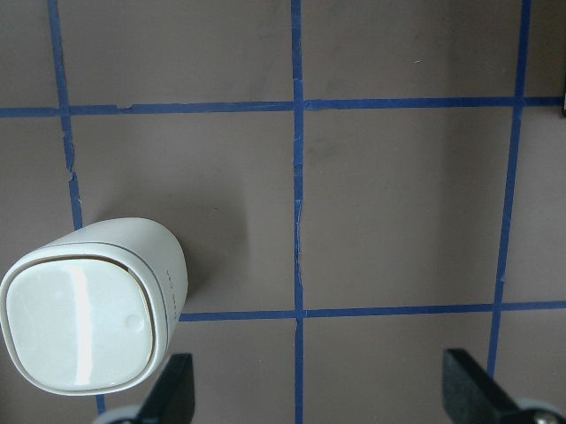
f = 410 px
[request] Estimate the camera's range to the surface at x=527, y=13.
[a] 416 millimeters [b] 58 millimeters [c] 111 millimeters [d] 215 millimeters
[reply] [a] 416 millimeters
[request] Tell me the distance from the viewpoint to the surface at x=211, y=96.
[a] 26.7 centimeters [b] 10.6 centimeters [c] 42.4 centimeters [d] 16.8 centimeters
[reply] [c] 42.4 centimeters
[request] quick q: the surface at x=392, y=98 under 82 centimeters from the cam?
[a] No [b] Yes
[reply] [b] Yes
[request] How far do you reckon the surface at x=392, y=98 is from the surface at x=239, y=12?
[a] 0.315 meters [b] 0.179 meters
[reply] [b] 0.179 meters
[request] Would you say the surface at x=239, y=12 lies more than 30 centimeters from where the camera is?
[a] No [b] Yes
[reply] [b] Yes
